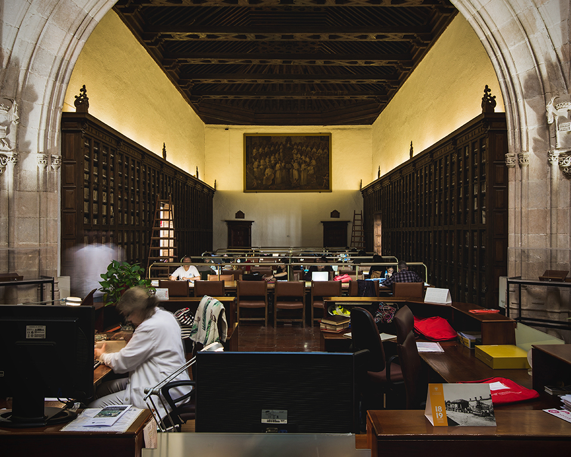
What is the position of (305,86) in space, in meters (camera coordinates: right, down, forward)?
(0.95, -6.78, 18.36)

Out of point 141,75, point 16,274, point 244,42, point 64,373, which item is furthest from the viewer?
point 244,42

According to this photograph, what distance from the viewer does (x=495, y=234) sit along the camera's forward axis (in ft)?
23.3

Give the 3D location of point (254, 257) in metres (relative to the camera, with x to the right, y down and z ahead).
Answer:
(-0.81, 0.74, 10.02)

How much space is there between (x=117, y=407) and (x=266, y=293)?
5.53 m

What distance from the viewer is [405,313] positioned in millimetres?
3586

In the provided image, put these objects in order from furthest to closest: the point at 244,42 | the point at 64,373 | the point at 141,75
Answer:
the point at 244,42
the point at 141,75
the point at 64,373

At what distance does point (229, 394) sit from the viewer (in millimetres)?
1733

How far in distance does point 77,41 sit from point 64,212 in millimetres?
3028

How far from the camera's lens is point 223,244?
21281 millimetres

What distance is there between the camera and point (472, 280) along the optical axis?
801cm

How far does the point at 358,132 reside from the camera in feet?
69.7

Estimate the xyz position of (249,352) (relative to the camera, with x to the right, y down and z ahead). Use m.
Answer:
(-0.16, 0.56, 1.73)

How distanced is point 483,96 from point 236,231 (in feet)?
49.8

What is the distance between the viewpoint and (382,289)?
765 cm

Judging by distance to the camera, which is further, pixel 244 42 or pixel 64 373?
pixel 244 42

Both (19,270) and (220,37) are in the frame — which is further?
(220,37)

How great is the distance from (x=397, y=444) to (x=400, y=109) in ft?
51.9

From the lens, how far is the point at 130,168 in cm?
1007

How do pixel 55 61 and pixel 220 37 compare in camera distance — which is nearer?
pixel 55 61

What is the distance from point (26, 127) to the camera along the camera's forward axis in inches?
215

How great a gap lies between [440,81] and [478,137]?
434 centimetres

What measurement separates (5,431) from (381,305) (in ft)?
14.3
